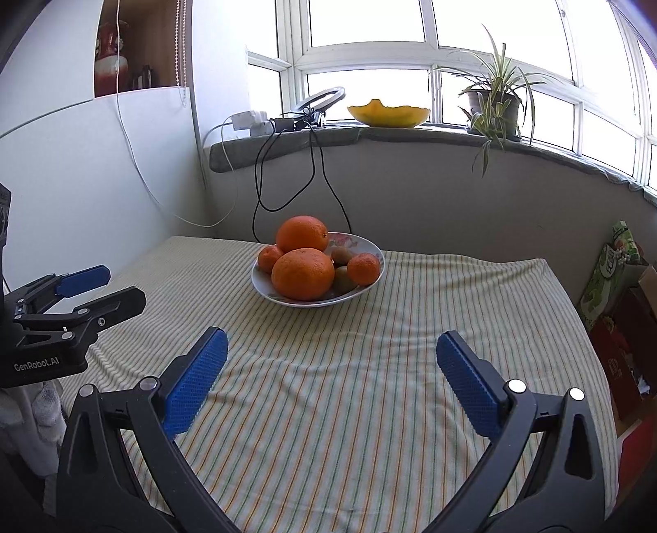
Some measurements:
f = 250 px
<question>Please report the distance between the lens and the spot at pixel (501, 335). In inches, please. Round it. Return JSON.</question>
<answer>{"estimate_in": 9}</answer>
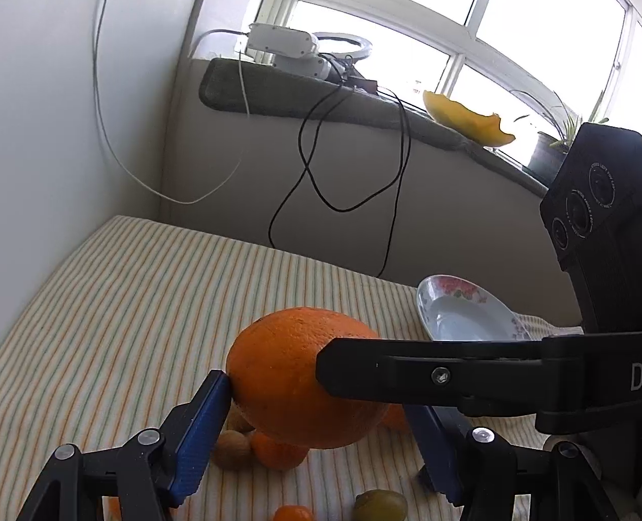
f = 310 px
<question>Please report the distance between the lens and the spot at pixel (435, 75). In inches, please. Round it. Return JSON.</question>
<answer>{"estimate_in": 42}</answer>
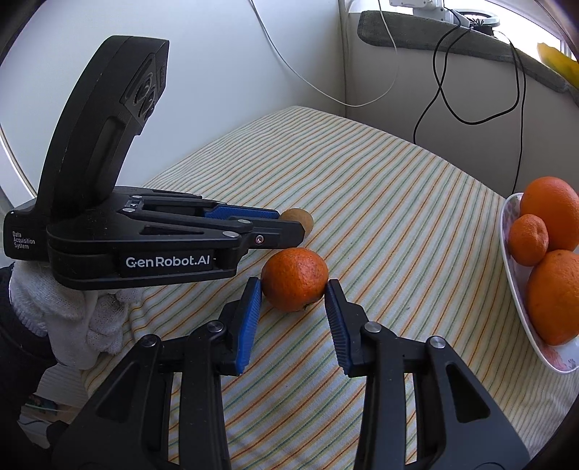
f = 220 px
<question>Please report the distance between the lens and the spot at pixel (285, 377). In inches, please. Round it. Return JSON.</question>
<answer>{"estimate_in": 4}</answer>
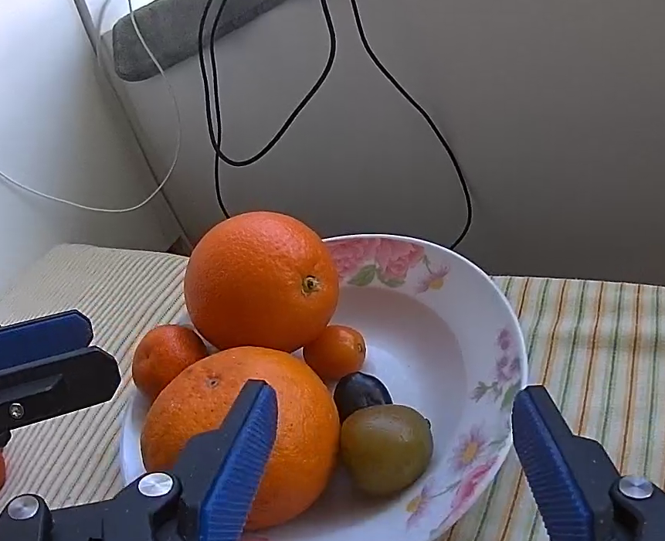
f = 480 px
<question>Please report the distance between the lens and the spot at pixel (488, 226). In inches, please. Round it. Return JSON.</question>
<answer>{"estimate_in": 17}</answer>
